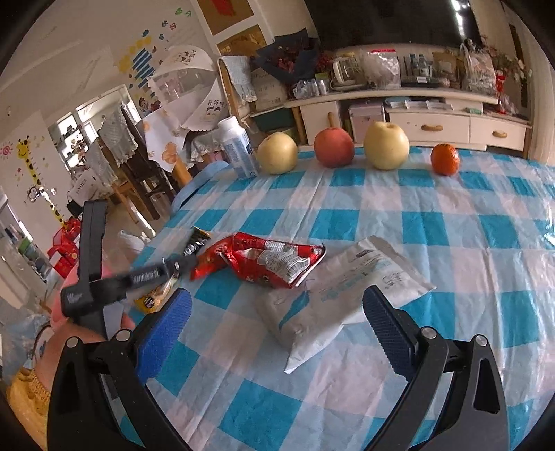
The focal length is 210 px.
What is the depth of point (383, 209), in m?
0.250
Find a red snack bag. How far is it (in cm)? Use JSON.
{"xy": [266, 262], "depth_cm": 20.3}
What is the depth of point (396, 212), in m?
0.237
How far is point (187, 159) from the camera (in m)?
1.443
